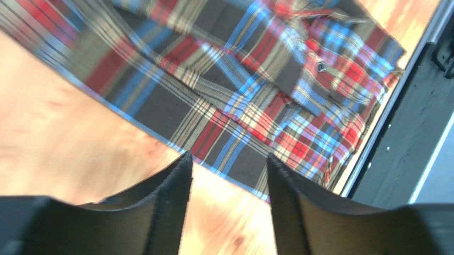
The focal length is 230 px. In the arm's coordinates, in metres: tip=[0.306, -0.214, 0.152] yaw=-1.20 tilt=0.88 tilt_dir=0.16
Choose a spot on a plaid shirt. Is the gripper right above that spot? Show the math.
Plaid shirt: pixel (248, 79)
Spot straight below the gripper: (204, 143)
Gap right in the image ≈ 0.052 m
Gap up in the image ≈ 0.076 m
Image right, in the arm's axes = (cos(yaw), sin(yaw)) = (cos(-1.20), sin(-1.20)) = (0.362, -0.932)
Image up, in the arm's axes = (-sin(yaw), cos(yaw)) = (0.932, 0.362)
Move = gap right × image right + gap up × image up = 0.052 × (0.362, -0.932) + 0.076 × (0.932, 0.362) = (0.090, -0.021) m
Target = tip + move = (0.306, -0.214) + (0.090, -0.021) = (0.396, -0.235) m
Distance to move = √(0.090² + (-0.021)²) = 0.092 m
Lined up (within 0.02 m)? 0.092 ≥ 0.02, so no
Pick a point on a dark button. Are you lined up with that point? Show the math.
Dark button: pixel (320, 64)
Spot straight below the gripper: (204, 143)
Gap right in the image ≈ 0.157 m
Gap up in the image ≈ 0.103 m
Image right, in the arm's axes = (cos(yaw), sin(yaw)) = (cos(-1.20), sin(-1.20)) = (0.362, -0.932)
Image up, in the arm's axes = (-sin(yaw), cos(yaw)) = (0.932, 0.362)
Move = gap right × image right + gap up × image up = 0.157 × (0.362, -0.932) + 0.103 × (0.932, 0.362) = (0.153, -0.109) m
Target = tip + move = (0.306, -0.214) + (0.153, -0.109) = (0.459, -0.323) m
Distance to move = √(0.153² + (-0.109)²) = 0.188 m
Lined up (within 0.02 m)? 0.188 ≥ 0.02, so no
